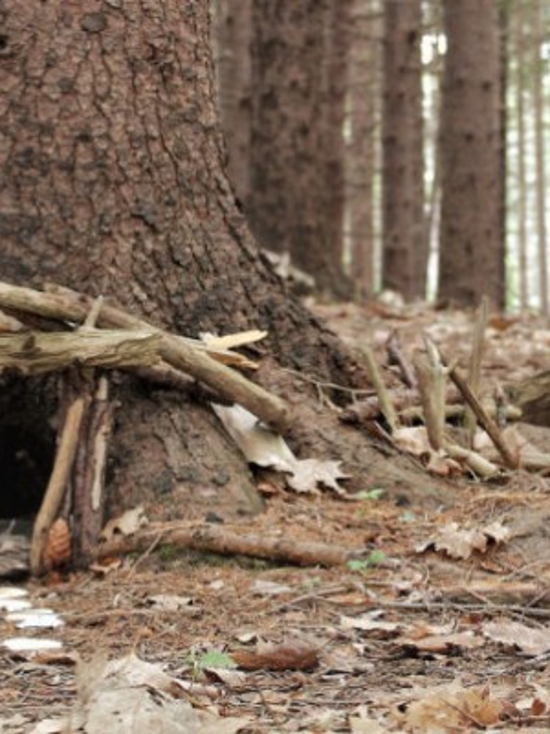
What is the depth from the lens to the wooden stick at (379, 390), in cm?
450.8
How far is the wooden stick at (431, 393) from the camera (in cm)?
447.7
